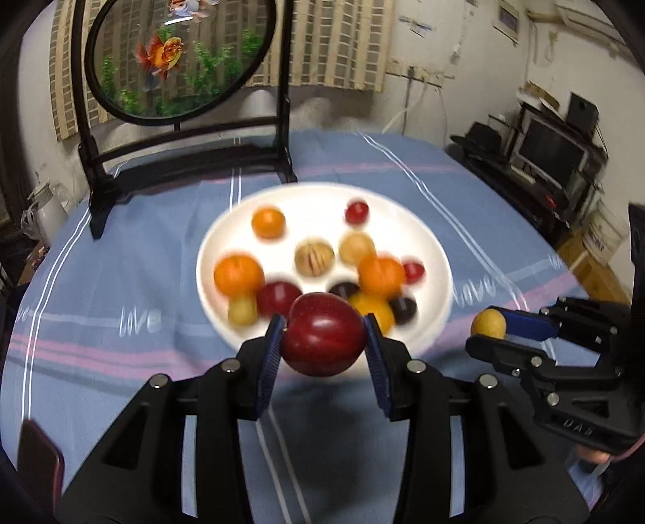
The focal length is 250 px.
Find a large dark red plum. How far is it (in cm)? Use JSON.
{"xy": [323, 337], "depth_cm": 9.3}
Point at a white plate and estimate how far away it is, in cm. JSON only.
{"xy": [230, 238], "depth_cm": 25.8}
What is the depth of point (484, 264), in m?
0.28
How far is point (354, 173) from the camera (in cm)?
41.0
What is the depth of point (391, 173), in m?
0.42
